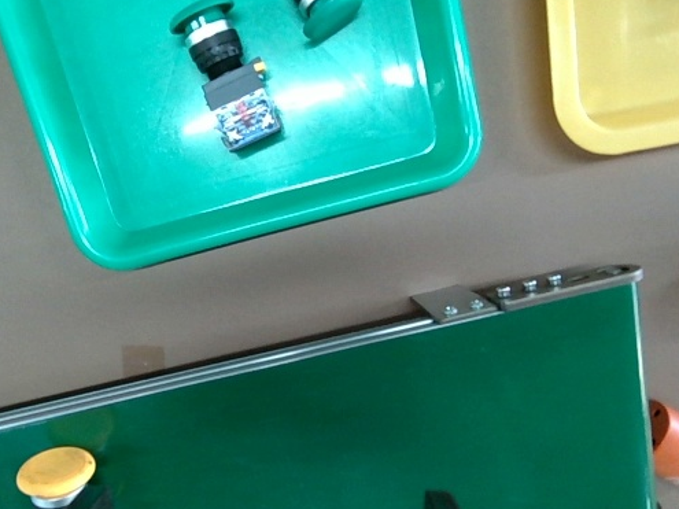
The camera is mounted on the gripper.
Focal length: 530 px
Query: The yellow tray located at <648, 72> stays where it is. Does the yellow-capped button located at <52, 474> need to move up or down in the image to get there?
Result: up
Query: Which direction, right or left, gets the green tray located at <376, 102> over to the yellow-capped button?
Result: left
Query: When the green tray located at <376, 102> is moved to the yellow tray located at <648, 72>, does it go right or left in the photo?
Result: right
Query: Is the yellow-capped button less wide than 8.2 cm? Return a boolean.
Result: true
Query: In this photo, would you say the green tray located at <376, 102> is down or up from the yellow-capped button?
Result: up
